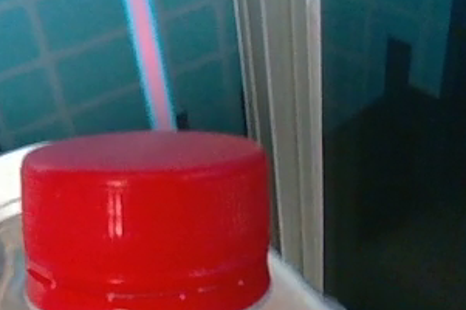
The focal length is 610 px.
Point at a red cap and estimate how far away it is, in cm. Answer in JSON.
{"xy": [146, 223], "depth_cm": 5.9}
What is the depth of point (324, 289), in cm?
50.8
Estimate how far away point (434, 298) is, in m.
0.372
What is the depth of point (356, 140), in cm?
37.0
